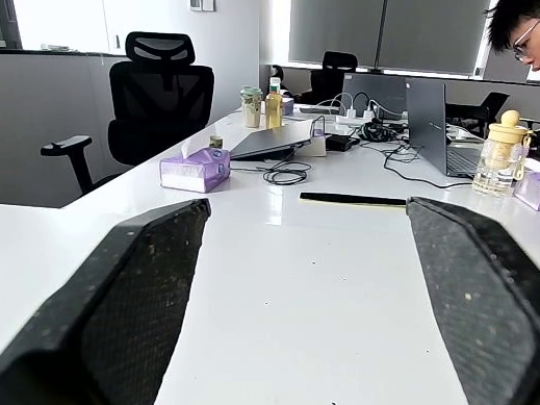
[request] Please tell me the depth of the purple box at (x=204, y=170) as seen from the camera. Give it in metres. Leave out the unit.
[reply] 0.600
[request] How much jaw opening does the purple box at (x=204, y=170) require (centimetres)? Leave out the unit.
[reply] 7.3
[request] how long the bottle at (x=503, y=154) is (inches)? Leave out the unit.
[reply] 7.2
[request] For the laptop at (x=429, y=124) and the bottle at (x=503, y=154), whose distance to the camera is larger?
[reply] laptop
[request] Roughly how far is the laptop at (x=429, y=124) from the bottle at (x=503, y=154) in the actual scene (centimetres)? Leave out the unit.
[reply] 23.8
